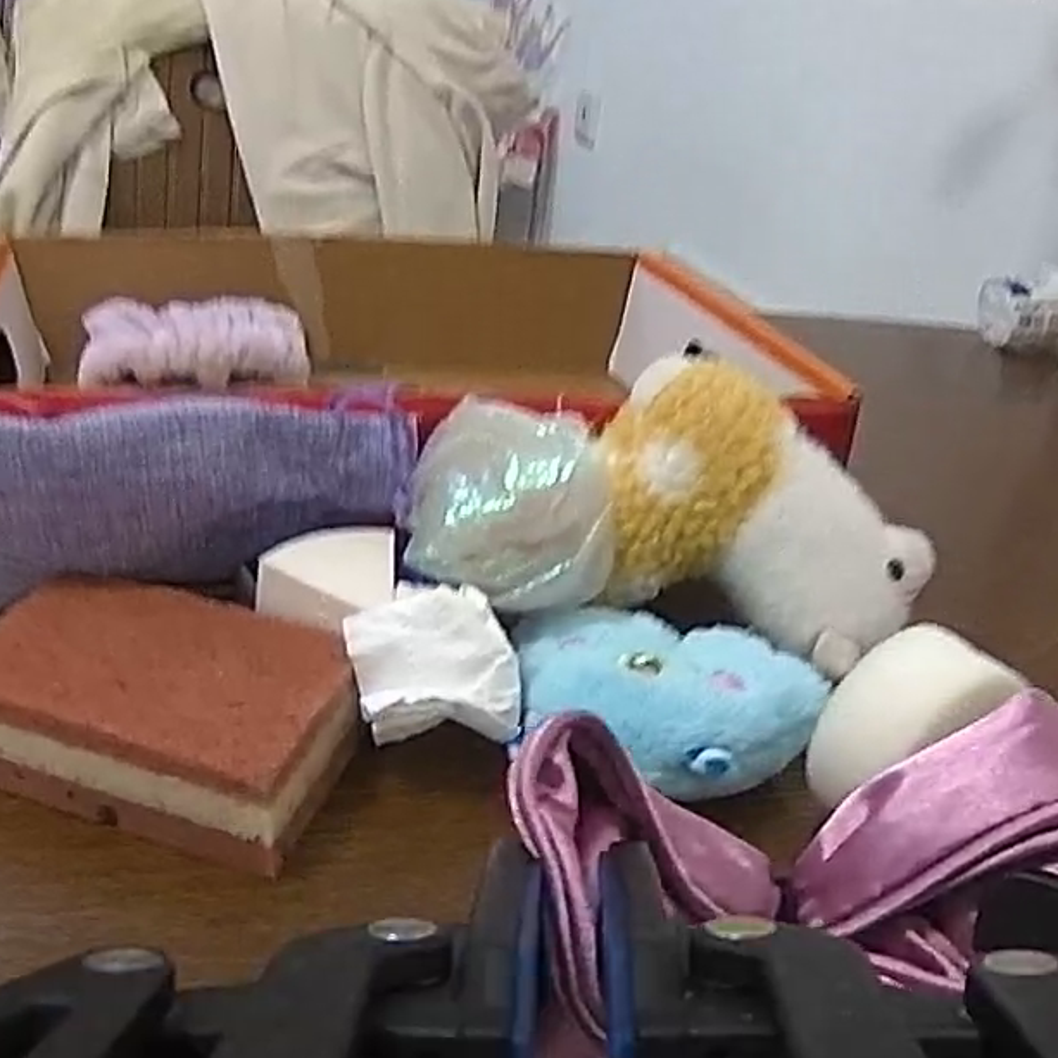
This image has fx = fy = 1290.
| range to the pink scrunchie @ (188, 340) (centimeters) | 52 |
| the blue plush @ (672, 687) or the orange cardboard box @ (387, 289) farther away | orange cardboard box |
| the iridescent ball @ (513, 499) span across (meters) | 0.05 |
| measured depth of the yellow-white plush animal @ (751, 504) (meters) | 0.38 |
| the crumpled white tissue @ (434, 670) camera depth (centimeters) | 32 |
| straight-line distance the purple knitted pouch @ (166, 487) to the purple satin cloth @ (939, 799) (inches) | 9 |
